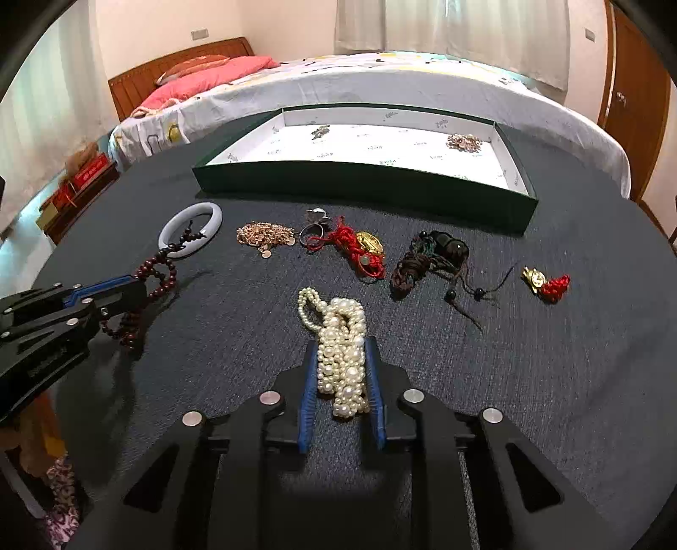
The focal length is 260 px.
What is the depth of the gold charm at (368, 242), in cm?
16.8
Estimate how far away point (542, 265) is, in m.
0.15
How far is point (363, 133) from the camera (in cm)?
30.6
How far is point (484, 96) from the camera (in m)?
0.36
